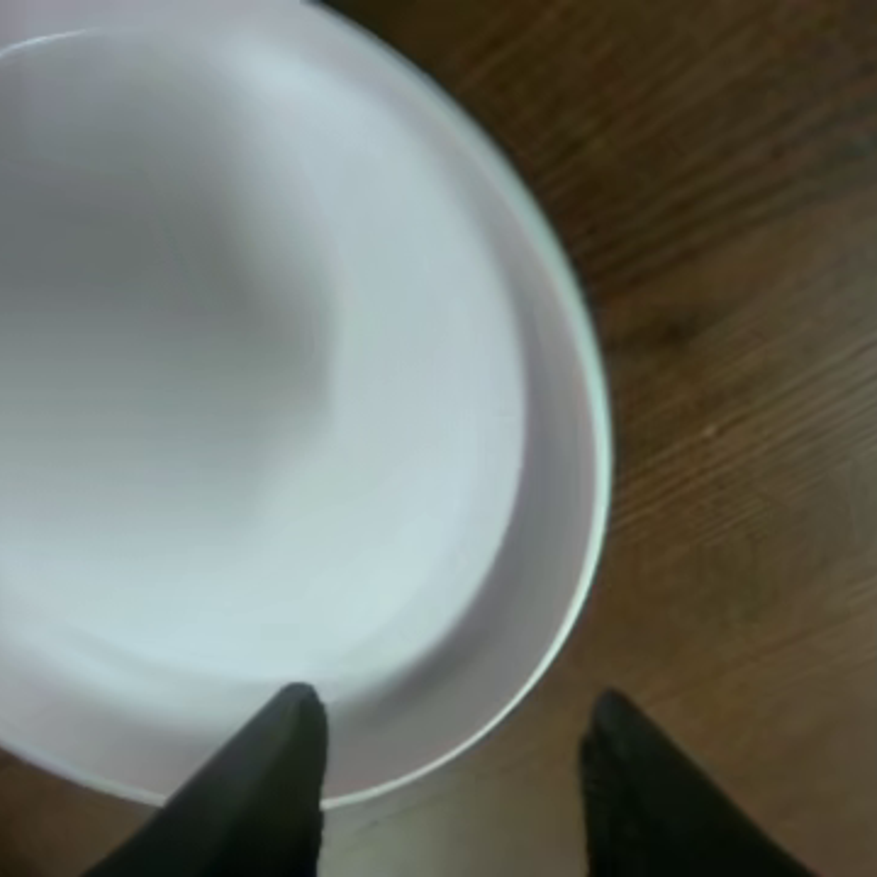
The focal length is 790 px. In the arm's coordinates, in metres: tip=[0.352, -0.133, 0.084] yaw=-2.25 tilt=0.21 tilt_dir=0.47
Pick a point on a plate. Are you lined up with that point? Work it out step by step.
Plate: at (154, 349)
Going straight down, the gripper lands at: (523, 467)
Error right in the picture ≈ -0.090 m
Error up in the picture ≈ 0.020 m
Picture right, in the arm's axes = (cos(yaw), sin(yaw)) = (cos(-2.25), sin(-2.25)) = (-0.628, -0.778)
Picture up, in the arm's axes = (-sin(yaw), cos(yaw)) = (0.778, -0.628)
Move = error right × picture right + error up × picture up = -0.090 × (-0.628, -0.778) + 0.020 × (0.778, -0.628) = (0.072, 0.057) m
New position = tip + move = (0.352, -0.133) + (0.072, 0.057) = (0.424, -0.076) m
Length of the move = √(0.072² + 0.057²) = 0.092 m
Lined up (within 0.02 m)? 0.092 ≥ 0.02, so no
